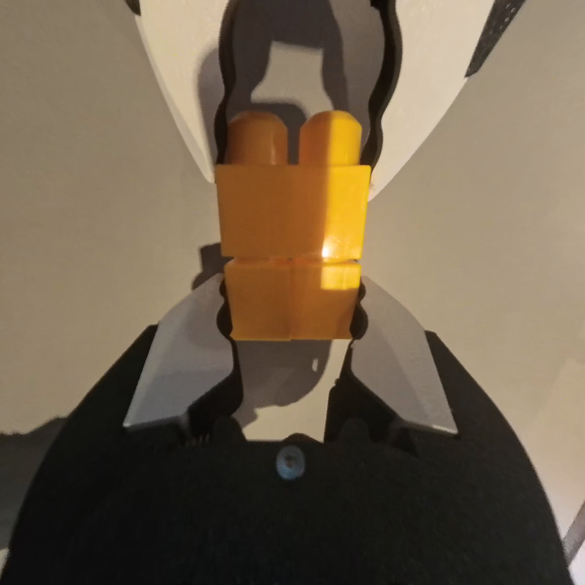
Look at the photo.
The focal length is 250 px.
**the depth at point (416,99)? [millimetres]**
82 mm

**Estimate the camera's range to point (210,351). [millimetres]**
79 mm

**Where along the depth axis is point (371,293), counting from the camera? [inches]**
4.3 in

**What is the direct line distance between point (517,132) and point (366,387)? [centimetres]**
20.8 cm

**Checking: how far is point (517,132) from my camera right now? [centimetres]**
16.3 cm

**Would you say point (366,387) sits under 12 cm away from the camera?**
yes

